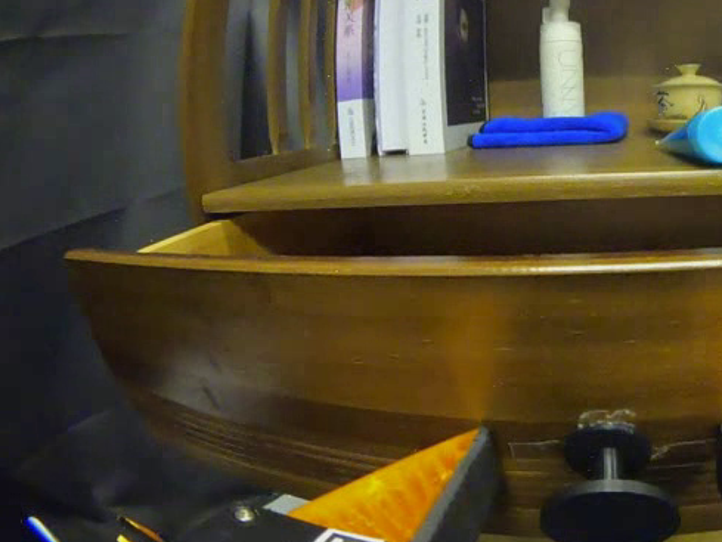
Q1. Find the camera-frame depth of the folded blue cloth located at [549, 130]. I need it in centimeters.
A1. 37.6 cm.

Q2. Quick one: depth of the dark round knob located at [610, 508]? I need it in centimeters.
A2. 10.0 cm.

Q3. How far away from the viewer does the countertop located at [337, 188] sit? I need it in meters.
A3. 0.274 m.

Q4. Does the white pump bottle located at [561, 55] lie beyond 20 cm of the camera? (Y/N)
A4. Y.

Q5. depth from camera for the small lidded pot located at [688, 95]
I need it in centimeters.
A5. 33.1 cm.

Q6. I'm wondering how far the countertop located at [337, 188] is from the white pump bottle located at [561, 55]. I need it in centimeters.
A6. 28.6 cm.

